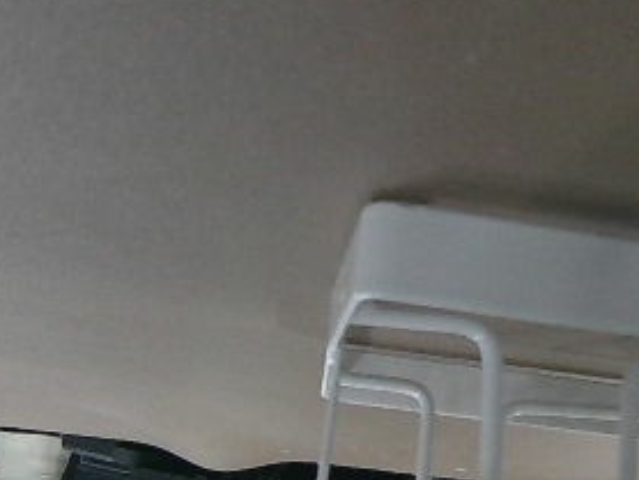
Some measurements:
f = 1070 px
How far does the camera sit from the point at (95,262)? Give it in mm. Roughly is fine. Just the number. 227
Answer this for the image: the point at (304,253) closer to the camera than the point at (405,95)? Nope
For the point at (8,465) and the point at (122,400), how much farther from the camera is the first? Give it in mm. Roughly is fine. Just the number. 1062
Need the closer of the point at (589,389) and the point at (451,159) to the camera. point at (451,159)
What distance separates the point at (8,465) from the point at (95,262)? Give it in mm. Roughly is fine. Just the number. 1410
